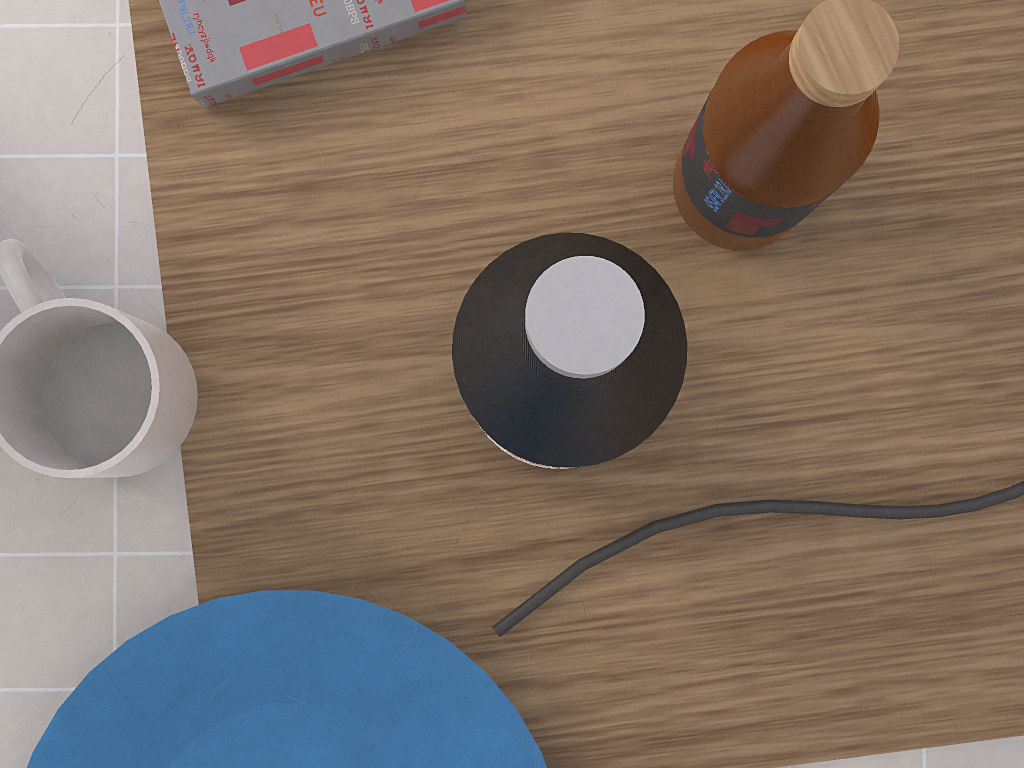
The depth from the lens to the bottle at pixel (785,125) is 0.536 m.
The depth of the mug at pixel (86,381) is 0.705 m.
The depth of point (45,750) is 0.677 m.
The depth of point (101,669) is 0.678 m.
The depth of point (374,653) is 0.687 m.
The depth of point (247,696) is 0.695 m.
